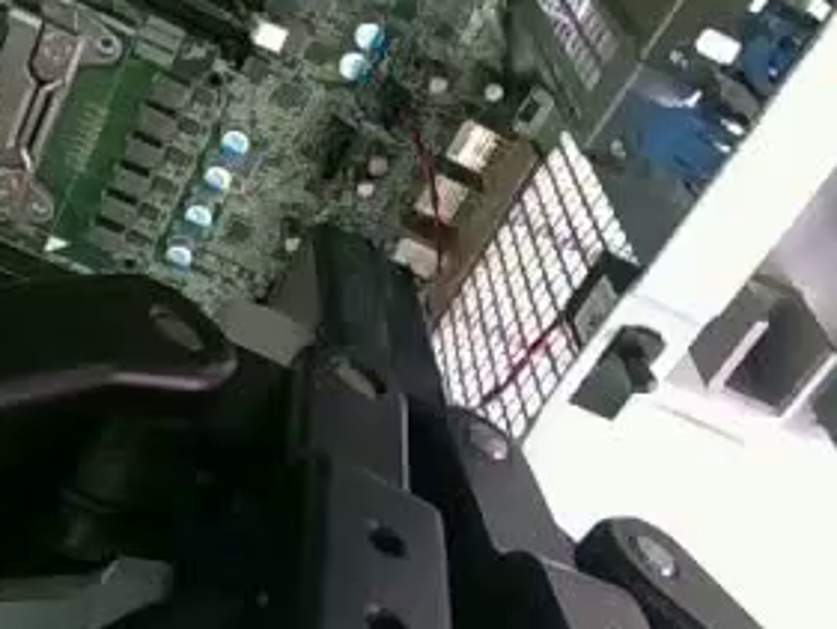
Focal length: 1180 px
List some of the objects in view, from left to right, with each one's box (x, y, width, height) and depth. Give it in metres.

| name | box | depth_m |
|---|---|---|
| blue plastic connector | [626, 98, 113, 90] | 0.211 |
| blue plastic connector | [736, 3, 80, 95] | 0.201 |

